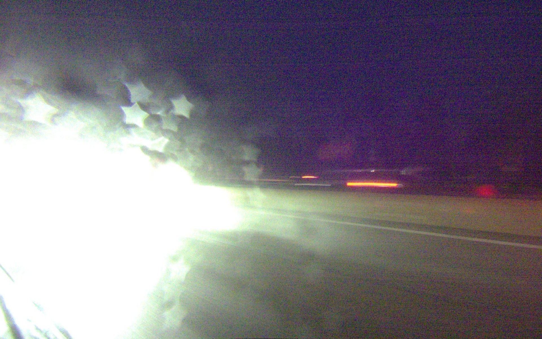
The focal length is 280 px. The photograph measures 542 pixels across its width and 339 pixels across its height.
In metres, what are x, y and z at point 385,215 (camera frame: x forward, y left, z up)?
(8.50, -3.57, -1.38)

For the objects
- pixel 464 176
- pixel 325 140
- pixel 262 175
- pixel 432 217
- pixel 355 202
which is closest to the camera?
pixel 432 217

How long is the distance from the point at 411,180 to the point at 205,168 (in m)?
51.2

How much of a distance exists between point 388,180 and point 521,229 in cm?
1011

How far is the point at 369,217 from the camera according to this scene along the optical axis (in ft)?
28.8

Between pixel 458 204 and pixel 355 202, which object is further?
pixel 355 202

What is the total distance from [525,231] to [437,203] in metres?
1.84

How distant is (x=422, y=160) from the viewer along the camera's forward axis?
84.7 ft

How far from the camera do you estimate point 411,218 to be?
793 centimetres

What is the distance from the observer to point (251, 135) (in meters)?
2.29

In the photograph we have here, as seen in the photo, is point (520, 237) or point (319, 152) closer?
point (520, 237)

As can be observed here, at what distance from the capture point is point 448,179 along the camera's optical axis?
82.6ft

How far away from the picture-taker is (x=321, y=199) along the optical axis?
10146 millimetres

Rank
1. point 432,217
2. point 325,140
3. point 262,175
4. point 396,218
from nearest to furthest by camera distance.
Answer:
point 432,217, point 396,218, point 325,140, point 262,175

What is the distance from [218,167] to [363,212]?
55368 millimetres

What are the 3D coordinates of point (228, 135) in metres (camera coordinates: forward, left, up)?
(2.34, 0.32, 0.27)

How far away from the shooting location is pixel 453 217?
7.31m

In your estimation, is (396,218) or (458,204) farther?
(396,218)

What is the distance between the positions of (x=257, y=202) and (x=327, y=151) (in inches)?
145

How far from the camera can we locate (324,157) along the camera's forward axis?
11.4 meters

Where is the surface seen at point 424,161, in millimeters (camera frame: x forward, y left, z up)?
(25759, -14430, 609)

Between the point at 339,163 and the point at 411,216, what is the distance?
406 cm

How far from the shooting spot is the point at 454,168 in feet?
82.1
